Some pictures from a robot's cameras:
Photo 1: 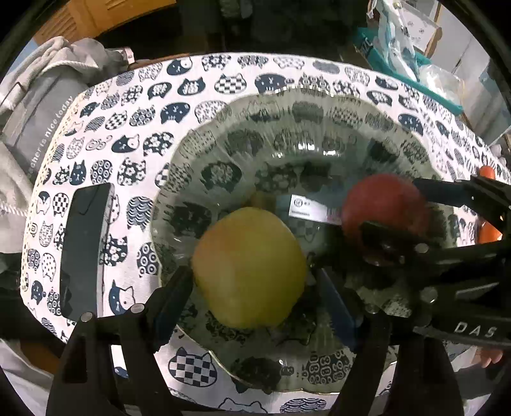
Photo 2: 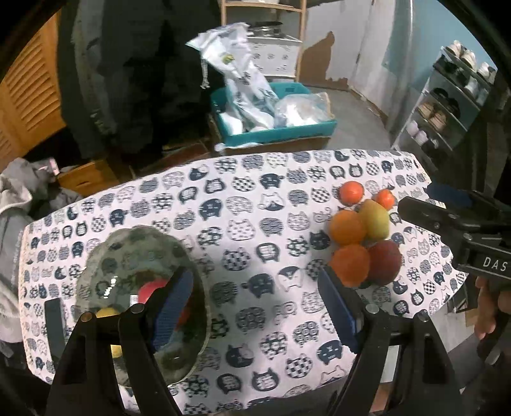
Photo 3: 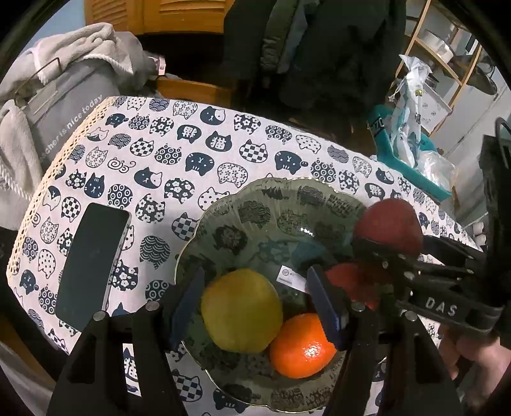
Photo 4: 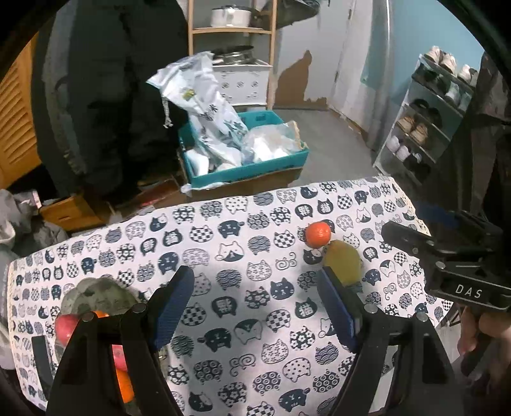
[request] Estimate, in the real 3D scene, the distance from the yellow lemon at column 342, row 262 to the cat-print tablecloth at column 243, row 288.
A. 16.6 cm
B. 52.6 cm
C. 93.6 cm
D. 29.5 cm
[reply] A
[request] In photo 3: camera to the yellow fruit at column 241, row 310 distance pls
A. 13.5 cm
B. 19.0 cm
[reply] A
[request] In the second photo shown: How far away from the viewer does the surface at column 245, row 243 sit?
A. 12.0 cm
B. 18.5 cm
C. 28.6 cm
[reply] C
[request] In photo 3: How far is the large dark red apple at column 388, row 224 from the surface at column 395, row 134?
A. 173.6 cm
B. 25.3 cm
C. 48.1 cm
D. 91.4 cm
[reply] C
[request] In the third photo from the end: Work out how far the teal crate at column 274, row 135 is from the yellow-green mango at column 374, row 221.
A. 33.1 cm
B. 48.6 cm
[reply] A
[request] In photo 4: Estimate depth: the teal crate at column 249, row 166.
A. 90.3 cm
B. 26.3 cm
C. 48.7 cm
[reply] C
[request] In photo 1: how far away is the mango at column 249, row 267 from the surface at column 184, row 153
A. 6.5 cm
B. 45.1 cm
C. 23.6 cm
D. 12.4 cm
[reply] D
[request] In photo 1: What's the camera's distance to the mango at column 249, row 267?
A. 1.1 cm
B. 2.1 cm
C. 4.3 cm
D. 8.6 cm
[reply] D
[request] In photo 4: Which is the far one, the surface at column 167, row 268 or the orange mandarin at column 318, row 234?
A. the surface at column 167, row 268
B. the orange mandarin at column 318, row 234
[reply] B
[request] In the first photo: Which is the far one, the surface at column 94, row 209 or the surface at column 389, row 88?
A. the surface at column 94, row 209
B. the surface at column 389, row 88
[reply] B
